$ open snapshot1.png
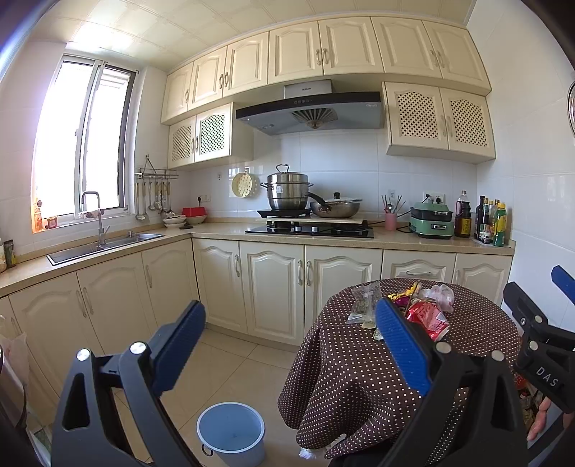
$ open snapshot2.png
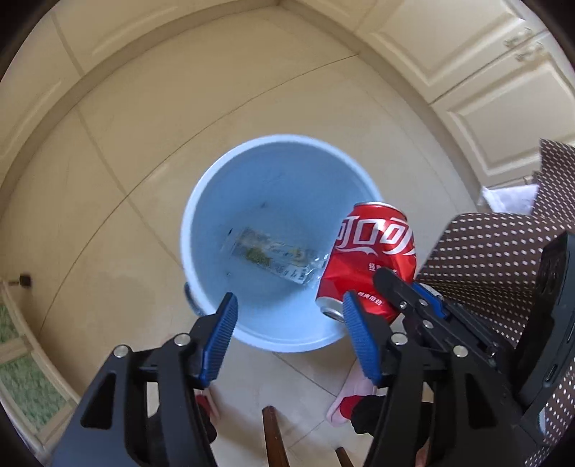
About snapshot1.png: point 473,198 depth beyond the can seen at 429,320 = 865 millimetres
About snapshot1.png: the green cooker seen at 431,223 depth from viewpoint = 1014 millimetres
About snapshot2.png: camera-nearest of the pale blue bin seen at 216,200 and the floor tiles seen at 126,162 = The pale blue bin
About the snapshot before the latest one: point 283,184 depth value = 1423 millimetres
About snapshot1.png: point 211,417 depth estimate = 629 millimetres
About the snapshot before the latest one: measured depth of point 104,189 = 1395 millimetres
